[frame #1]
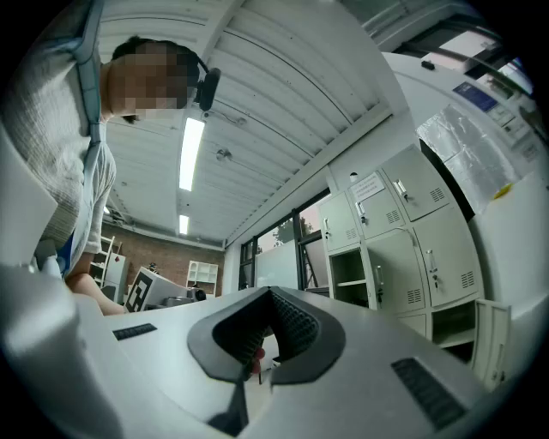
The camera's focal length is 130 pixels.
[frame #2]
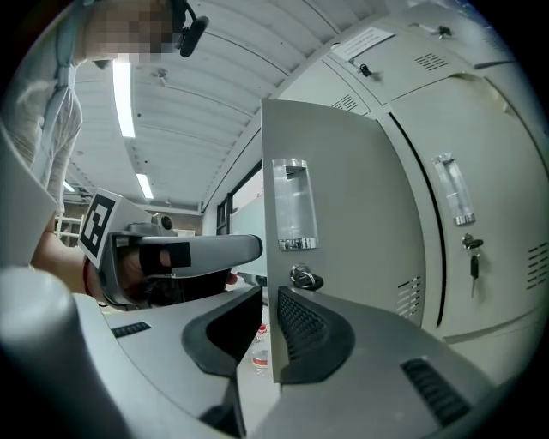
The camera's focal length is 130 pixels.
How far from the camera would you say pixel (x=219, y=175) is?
About 8.2 feet

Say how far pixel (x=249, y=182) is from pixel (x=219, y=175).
About 2.4 feet

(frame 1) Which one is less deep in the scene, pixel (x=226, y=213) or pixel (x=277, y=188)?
Pixel (x=277, y=188)

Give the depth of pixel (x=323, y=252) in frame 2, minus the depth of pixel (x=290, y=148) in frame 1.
-5.0 feet

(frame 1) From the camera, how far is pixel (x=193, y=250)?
About 13.3 feet

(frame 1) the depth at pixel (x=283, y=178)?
About 7.1 feet

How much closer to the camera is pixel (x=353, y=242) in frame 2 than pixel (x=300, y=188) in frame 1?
6.2 feet

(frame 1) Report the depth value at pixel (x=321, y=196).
About 6.7 feet

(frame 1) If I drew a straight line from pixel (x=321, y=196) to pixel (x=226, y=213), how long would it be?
About 7.0 feet

